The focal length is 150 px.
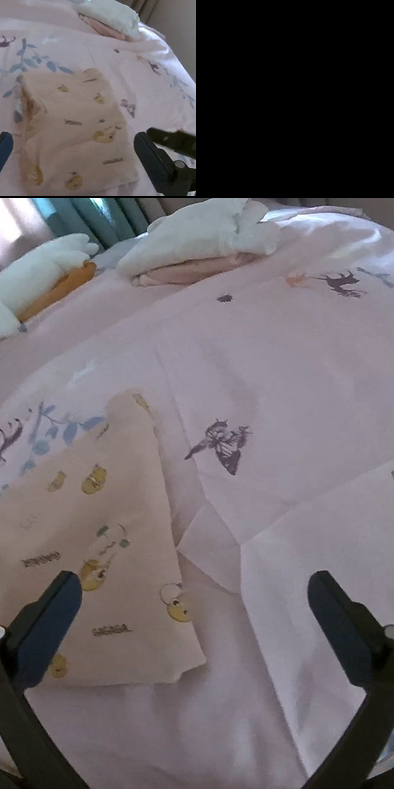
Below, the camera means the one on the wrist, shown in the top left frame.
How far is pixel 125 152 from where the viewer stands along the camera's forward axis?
20.9 cm

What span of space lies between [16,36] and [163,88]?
1.628 feet

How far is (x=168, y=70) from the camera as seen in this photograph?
62.9cm

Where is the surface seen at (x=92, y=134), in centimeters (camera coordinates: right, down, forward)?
(-0.7, 5.1, 20.7)

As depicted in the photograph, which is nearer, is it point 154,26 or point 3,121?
point 3,121

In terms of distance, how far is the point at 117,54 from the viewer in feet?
1.67

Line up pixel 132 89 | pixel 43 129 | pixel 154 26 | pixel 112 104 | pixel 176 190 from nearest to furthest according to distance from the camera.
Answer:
pixel 176 190 → pixel 43 129 → pixel 112 104 → pixel 132 89 → pixel 154 26

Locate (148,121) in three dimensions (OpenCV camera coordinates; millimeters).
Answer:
(117, 54, 322)

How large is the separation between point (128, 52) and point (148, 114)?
0.31 metres

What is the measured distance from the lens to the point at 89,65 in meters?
0.38

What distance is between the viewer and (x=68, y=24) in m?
0.51

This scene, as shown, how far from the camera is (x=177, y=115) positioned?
0.40m

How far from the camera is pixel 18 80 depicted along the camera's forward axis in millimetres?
246

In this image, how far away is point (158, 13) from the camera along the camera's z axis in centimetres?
132.5

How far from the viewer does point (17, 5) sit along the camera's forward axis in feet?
1.42

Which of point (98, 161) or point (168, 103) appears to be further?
point (168, 103)

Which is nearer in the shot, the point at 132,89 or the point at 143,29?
the point at 132,89

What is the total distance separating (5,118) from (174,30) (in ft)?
4.92

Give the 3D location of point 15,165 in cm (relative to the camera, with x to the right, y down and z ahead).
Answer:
(-9.8, 8.6, 15.0)

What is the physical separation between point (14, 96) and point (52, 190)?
0.16 meters

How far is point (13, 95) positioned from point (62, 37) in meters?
0.29

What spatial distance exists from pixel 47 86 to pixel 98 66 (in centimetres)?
20.6

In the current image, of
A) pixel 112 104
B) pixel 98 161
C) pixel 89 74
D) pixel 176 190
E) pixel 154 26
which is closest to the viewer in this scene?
pixel 176 190
